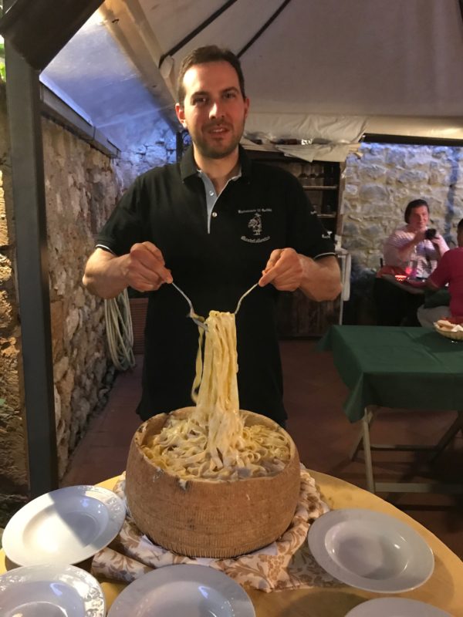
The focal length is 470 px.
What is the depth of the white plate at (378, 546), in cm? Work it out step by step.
Edges: (307, 536), (434, 565)
Physical size ≈ 24.1 cm
Apparent size = sqrt((434 - 307)^2 + (565 - 536)^2) = 130 px
Distance = focal length * physical size / apparent size = 470 * 24.1 / 130 = 87.1 cm
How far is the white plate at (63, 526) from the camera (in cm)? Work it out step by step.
Edges: (5, 528), (123, 523)
Physical size ≈ 23.0 cm
Apparent size = sqrt((123 - 5)^2 + (528 - 523)^2) = 118 px
Distance = focal length * physical size / apparent size = 470 * 23.0 / 118 = 91.6 cm
